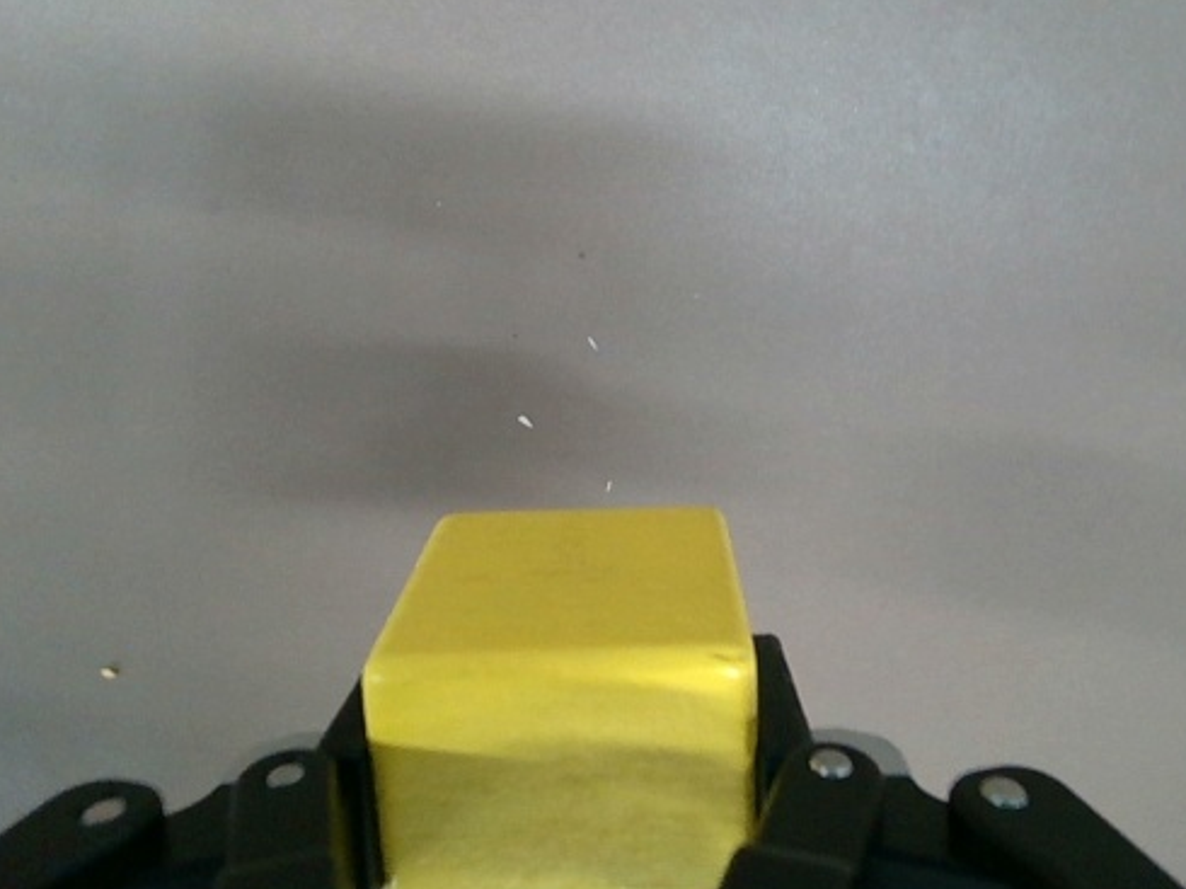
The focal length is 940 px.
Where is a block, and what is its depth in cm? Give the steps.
Position in the image: (557, 679)
Endpoints: (366, 712), (753, 712)
Apparent span = 753 - 366 = 387 px
Real span ≈ 4.9 cm
Distance from the camera = focal length · real span / apparent span = 940 · 4.9 / 387 = 11.9 cm
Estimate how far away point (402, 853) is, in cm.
12.1
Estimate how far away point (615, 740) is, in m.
0.118
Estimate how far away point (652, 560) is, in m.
0.144
